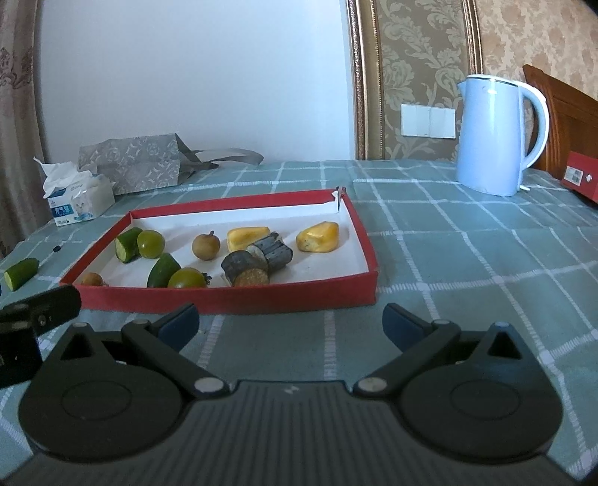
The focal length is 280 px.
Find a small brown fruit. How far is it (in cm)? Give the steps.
Pixel: (206, 245)
Edge pixels: (192, 251), (220, 242)
Size in the image = √((220 − 192)² + (251 − 242)²) = 29 px
True size ≈ 3.2 cm
Depth = focal length × true size / size in the image = 280 × 3.2 / 29 = 30.9 cm
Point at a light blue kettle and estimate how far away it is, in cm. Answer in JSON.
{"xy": [496, 135], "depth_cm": 39.3}
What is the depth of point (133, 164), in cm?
54.6
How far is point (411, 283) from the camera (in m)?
0.240
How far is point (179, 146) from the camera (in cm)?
55.1
